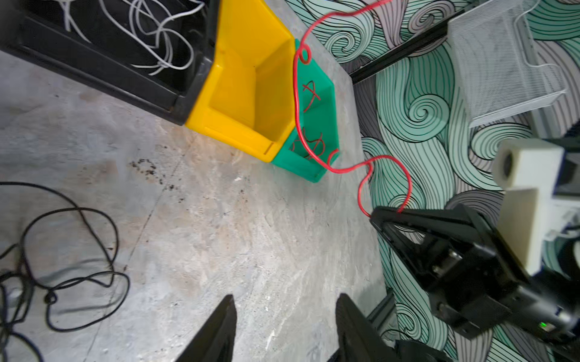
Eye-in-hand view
Is the green plastic bin at pixel (319, 118) left or right of the fingertips from this viewpoint?
Right
Which way — left or right — should the gripper slide to line up with the yellow bin at pixel (242, 112)?
Left
